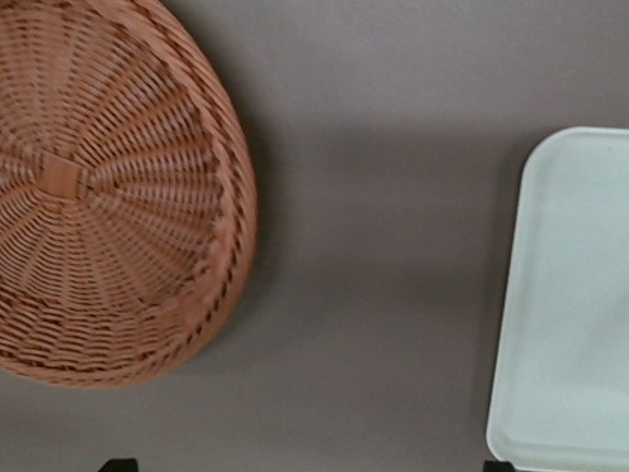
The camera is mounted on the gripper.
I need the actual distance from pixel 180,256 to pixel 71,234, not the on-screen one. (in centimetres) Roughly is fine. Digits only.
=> 8
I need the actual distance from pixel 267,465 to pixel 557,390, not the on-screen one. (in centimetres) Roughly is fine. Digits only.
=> 25
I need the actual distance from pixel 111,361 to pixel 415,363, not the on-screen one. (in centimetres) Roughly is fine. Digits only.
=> 22
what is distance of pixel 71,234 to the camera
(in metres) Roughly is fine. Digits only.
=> 0.44
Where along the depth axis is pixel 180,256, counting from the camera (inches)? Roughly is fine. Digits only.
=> 17
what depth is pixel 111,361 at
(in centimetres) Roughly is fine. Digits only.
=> 43
